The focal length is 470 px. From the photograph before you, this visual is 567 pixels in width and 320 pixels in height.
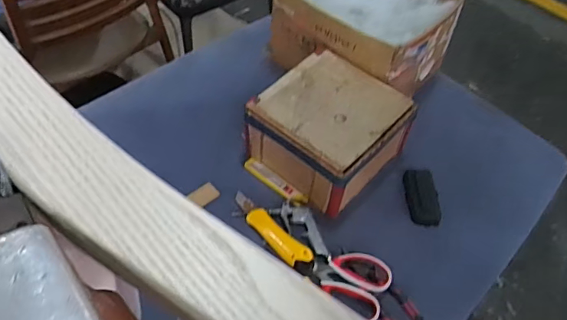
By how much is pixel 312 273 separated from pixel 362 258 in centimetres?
8.2

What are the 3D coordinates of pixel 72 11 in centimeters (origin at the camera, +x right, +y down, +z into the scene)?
(-56.9, -39.8, 124.8)

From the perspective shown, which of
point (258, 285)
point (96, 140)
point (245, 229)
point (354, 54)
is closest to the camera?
point (258, 285)

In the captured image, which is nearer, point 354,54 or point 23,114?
point 23,114

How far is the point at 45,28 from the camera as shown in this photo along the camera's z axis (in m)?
1.214

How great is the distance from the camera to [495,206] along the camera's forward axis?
1.030 m

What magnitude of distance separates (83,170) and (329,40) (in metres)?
0.714

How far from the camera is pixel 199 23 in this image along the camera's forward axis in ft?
7.465

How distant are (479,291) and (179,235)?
731 millimetres

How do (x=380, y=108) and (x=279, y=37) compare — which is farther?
(x=279, y=37)

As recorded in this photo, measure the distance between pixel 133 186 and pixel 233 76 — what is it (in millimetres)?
802

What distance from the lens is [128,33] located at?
1609mm

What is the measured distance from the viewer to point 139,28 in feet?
5.377

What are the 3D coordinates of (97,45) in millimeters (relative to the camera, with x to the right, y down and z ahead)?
(-617, -379, 1541)

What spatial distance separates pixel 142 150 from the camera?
0.875m

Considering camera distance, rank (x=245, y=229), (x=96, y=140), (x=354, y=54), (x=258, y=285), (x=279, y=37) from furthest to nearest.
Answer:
1. (x=279, y=37)
2. (x=354, y=54)
3. (x=245, y=229)
4. (x=96, y=140)
5. (x=258, y=285)

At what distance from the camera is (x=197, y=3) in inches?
68.93

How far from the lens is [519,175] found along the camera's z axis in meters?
1.029

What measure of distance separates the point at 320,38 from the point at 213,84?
0.253m

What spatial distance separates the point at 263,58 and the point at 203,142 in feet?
0.867

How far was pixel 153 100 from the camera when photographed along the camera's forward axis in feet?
3.135

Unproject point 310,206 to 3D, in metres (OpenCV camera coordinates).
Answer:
(0.048, 0.081, 0.827)

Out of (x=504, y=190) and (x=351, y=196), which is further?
(x=504, y=190)
